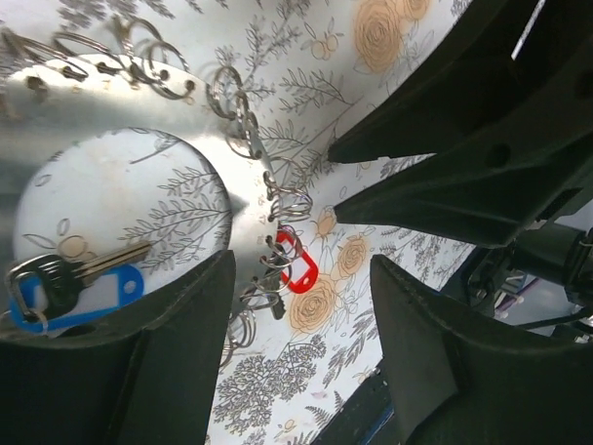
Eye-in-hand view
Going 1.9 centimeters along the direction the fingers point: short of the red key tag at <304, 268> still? yes
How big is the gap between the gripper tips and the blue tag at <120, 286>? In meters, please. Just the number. 0.082
